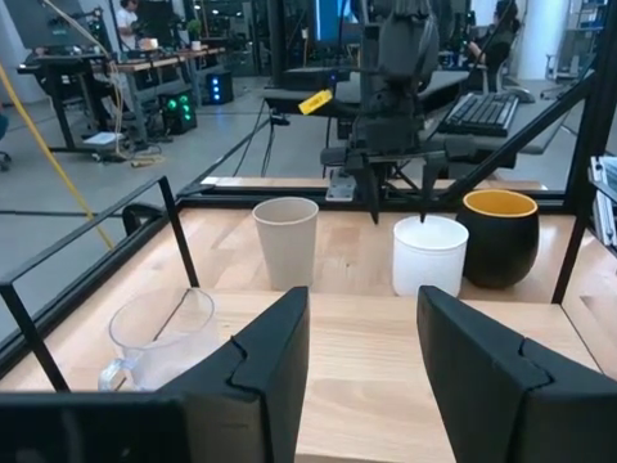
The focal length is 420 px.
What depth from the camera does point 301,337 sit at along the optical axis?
0.285 feet

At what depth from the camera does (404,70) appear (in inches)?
16.33

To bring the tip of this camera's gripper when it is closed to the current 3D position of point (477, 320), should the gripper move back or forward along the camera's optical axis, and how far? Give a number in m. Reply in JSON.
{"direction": "back", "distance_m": 0.028}

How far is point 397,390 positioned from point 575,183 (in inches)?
22.45

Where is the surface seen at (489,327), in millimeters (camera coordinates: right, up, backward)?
(35, -18, -78)

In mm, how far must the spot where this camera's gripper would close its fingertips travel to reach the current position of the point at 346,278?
470

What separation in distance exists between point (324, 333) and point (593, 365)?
23.7 cm

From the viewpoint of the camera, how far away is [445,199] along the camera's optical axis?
0.746 meters

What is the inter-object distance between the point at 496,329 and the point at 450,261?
403 mm

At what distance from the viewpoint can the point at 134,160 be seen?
3.915 metres

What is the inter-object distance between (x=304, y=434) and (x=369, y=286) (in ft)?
0.899

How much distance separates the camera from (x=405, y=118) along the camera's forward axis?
0.464 m

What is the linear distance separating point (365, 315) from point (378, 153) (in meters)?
0.188

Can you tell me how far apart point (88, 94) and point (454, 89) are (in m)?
3.734

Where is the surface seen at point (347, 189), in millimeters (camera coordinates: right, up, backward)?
(77, 81, -812)

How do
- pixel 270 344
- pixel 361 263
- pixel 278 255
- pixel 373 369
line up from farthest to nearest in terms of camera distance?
pixel 361 263 > pixel 278 255 > pixel 373 369 > pixel 270 344

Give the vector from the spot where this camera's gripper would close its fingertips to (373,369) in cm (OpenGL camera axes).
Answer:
(4.1, -9.9, -24.5)

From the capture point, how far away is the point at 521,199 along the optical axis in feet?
1.678

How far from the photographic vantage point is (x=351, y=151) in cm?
49.5

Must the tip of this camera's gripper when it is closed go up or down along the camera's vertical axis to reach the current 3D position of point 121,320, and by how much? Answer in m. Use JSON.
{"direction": "down", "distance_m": 0.046}

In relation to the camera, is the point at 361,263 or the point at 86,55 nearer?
the point at 361,263

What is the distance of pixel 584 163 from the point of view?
0.672 m

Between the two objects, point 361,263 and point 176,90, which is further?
point 176,90

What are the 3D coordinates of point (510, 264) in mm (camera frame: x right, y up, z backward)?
(247, -40, -494)

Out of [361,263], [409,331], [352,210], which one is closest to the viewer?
[409,331]

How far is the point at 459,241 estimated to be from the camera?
473 millimetres

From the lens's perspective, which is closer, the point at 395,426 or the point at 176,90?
the point at 395,426
